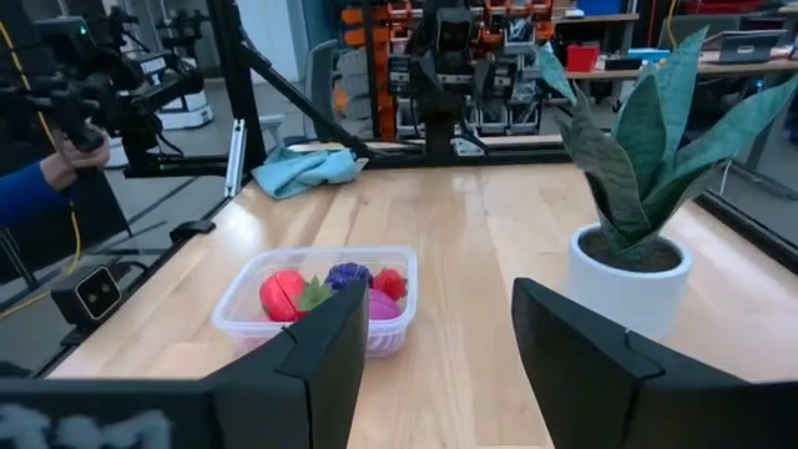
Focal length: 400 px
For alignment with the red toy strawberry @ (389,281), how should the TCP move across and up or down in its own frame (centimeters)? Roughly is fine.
2 centimeters left; 13 centimeters down.

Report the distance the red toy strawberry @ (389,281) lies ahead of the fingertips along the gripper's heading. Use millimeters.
245 millimeters.

